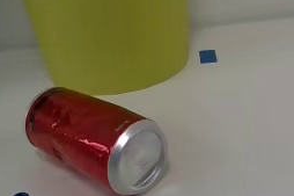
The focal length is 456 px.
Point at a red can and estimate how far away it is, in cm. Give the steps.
Pixel: (98, 140)
Edge pixels: (79, 174), (114, 105)
Span in pixels = sqrt((114 - 79)**2 + (174 - 105)**2) = 77 px
Physical span ~ 5.3 cm
Distance from the camera = focal length * physical span / span in pixels = 456 * 5.3 / 77 = 31.4 cm
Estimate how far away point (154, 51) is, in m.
0.45
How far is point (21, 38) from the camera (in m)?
0.60
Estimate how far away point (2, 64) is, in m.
0.55
